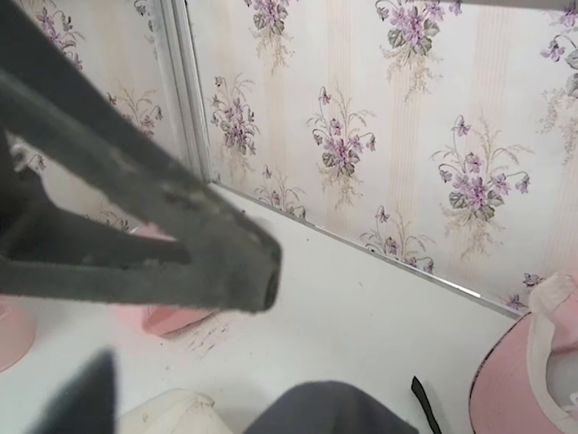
Q: So how far away from us is point x=462, y=71 in this picture (centimetres)?
A: 58.4
Q: How far away from the viewer does point x=495, y=129 sit (centimetres)?
A: 58.8
Q: how far is it point x=407, y=212 to point x=462, y=71
Report lengths in centimetres.
A: 20.9
Q: Work out how far point x=407, y=212 is from the camera's viewpoint. Report lengths in centimetres.
A: 71.7
Q: Tell me the distance from the camera to point x=456, y=395. Report lengths in centimetres.
A: 54.5
Q: Can you measure point x=402, y=1 to point x=456, y=395 (centimetres)?
A: 43.0
